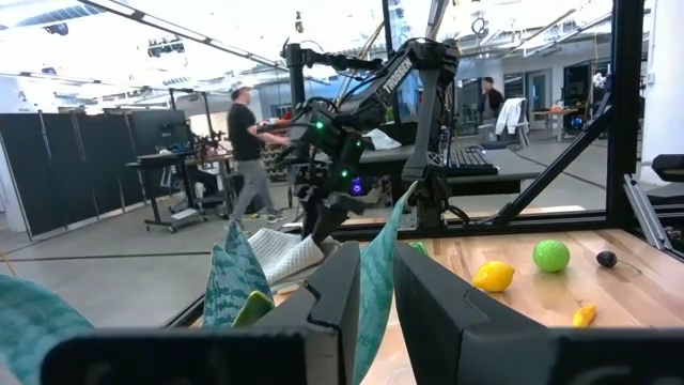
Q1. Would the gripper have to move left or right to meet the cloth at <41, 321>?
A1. Left

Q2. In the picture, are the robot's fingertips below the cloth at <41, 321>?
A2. No

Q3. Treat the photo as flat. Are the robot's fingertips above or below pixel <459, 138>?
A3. Below

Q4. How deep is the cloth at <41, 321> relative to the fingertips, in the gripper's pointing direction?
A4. 1.8 cm

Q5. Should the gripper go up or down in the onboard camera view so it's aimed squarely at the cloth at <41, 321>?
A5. Down

